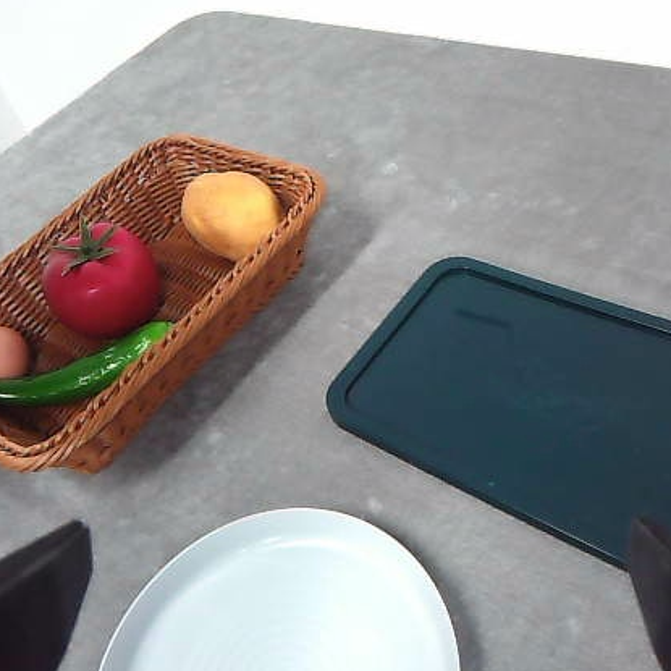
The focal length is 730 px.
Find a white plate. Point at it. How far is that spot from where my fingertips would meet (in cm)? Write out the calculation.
Where the fingertips would meet: at (364, 543), depth: about 12.3 cm
White plate: at (293, 636), depth: about 38.1 cm
Ahead = object depth - fingertip depth = 38.1 - 12.3 = 25.8 cm
Right of the fingertips: about -3.5 cm
Down from the fingertips: about 11.0 cm
Straight-line distance = sqrt(ahead^2 + right^2 + down^2) = sqrt(25.8^2 + (-3.5)^2 + 11.0^2) = 28.3 cm
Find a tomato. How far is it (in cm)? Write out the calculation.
Pixel: (99, 274)
Edges: (63, 321), (142, 242)
Span in the image = sqrt((142 - 63)^2 + (321 - 242)^2) = 112 px
True span: about 7.9 cm
Distance = focal length * true span / span in the image = 730 * 7.9 / 112 = 51.5 cm
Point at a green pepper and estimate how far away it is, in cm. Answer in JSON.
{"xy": [84, 377], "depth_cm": 48.9}
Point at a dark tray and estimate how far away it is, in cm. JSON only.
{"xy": [584, 414], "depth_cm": 42.8}
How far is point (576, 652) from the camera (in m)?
0.351
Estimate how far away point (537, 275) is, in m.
0.511
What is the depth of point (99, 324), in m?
0.517
